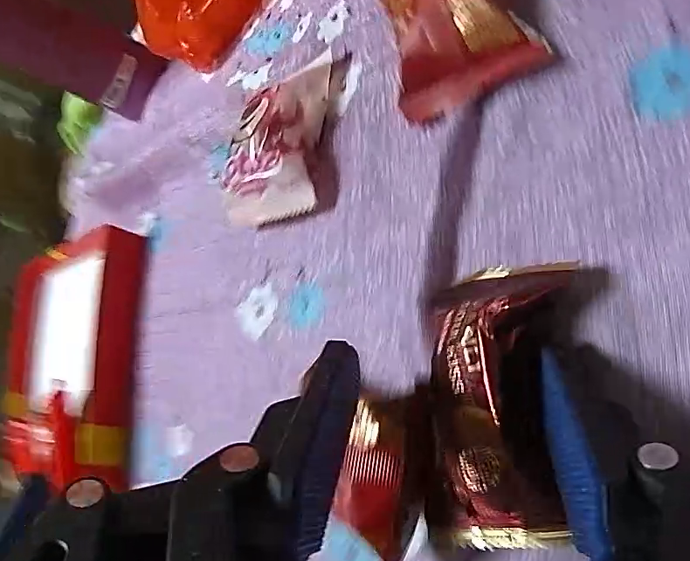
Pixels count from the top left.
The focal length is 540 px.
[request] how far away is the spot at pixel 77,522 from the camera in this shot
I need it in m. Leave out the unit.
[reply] 0.074
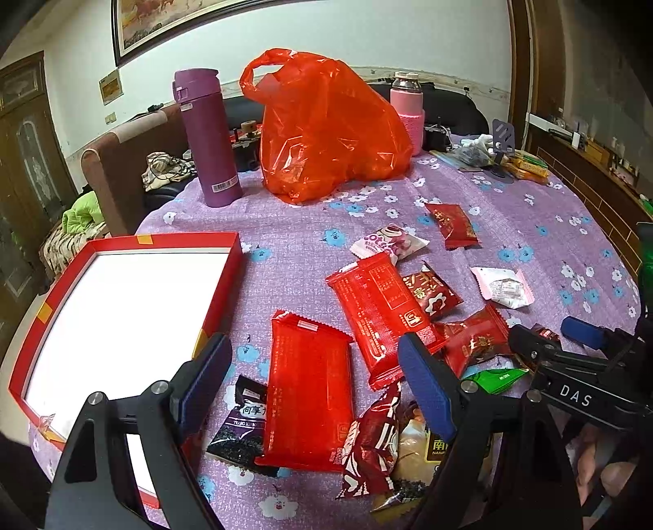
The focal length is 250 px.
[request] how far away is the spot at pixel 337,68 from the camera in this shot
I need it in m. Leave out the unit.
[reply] 0.264
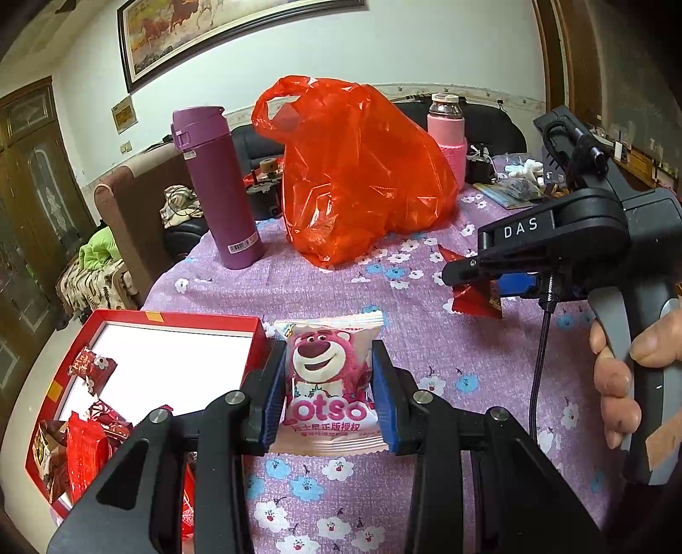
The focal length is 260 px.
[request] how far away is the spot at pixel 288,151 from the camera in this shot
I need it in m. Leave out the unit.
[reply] 0.381
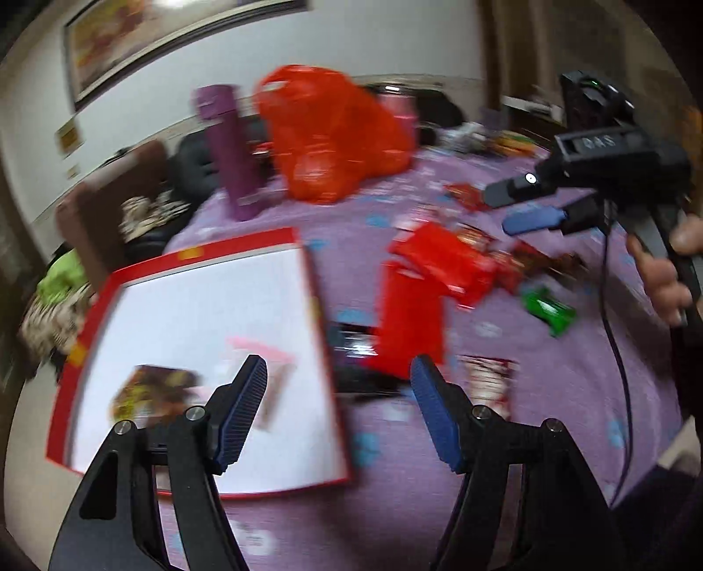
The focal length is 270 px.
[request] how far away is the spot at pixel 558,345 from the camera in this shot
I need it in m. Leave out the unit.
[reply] 0.167
